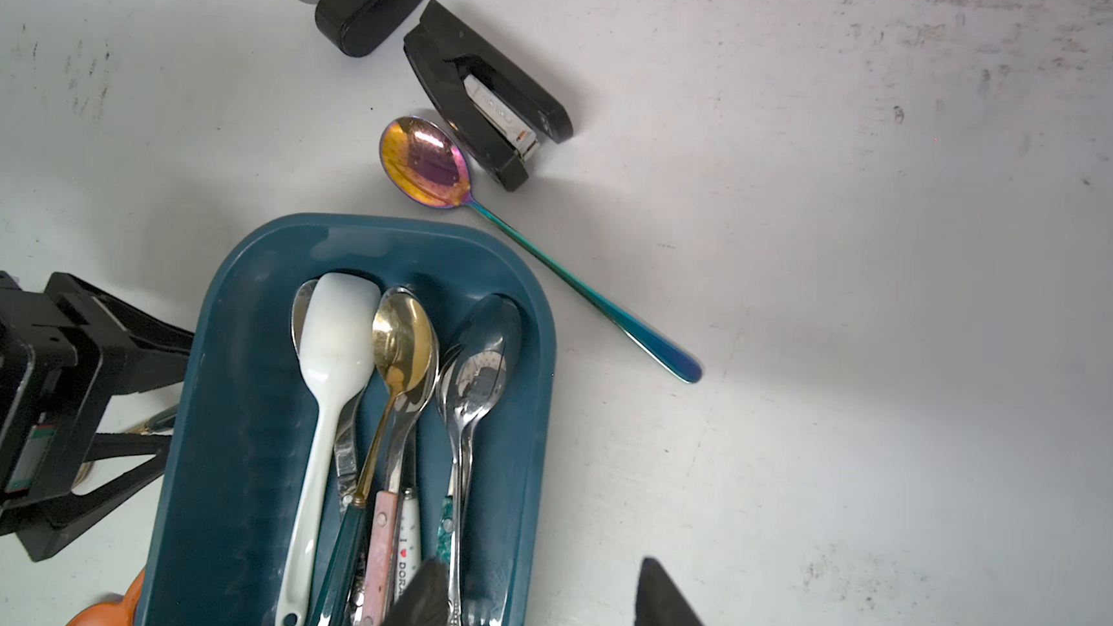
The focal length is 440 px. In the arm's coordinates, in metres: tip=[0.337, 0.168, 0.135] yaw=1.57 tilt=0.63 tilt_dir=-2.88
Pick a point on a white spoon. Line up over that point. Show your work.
White spoon: at (335, 341)
Going straight down, the gripper lands at: (574, 482)
Offset right in the image ≈ -0.122 m
Offset up in the image ≈ 0.065 m
Image right, in the arm's axes = (cos(yaw), sin(yaw)) = (cos(1.57), sin(1.57)) = (0.001, 1.000)
Image up, in the arm's axes = (-sin(yaw), cos(yaw)) = (-1.000, 0.001)
Move = offset right × image right + offset up × image up = -0.122 × (0.001, 1.000) + 0.065 × (-1.000, 0.001) = (-0.065, -0.122) m
Goal = tip + move = (0.337, 0.168) + (-0.065, -0.122) = (0.272, 0.046) m
Length of the move = √((-0.065)² + (-0.122)²) = 0.138 m
Lined up before the move (within 0.02 m)? 0.138 ≥ 0.02, so no
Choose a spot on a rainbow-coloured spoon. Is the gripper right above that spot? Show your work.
Rainbow-coloured spoon: at (421, 155)
Going straight down, the gripper lands at: (574, 482)
Offset right in the image ≈ -0.079 m
Offset up in the image ≈ 0.160 m
Image right, in the arm's axes = (cos(yaw), sin(yaw)) = (cos(1.57), sin(1.57)) = (0.001, 1.000)
Image up, in the arm's axes = (-sin(yaw), cos(yaw)) = (-1.000, 0.001)
Move = offset right × image right + offset up × image up = -0.079 × (0.001, 1.000) + 0.160 × (-1.000, 0.001) = (-0.160, -0.079) m
Goal = tip + move = (0.337, 0.168) + (-0.160, -0.079) = (0.177, 0.089) m
Length of the move = √((-0.160)² + (-0.079)²) = 0.178 m
Lined up (within 0.02 m)? 0.178 ≥ 0.02, so no
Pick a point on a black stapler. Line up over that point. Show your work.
Black stapler: at (490, 101)
Going straight down, the gripper lands at: (574, 482)
Offset right in the image ≈ -0.040 m
Offset up in the image ≈ 0.183 m
Image right, in the arm's axes = (cos(yaw), sin(yaw)) = (cos(1.57), sin(1.57)) = (0.001, 1.000)
Image up, in the arm's axes = (-sin(yaw), cos(yaw)) = (-1.000, 0.001)
Move = offset right × image right + offset up × image up = -0.040 × (0.001, 1.000) + 0.183 × (-1.000, 0.001) = (-0.183, -0.040) m
Goal = tip + move = (0.337, 0.168) + (-0.183, -0.040) = (0.154, 0.128) m
Length of the move = √((-0.183)² + (-0.040)²) = 0.187 m
Lined up before the move (within 0.02 m)? 0.187 ≥ 0.02, so no
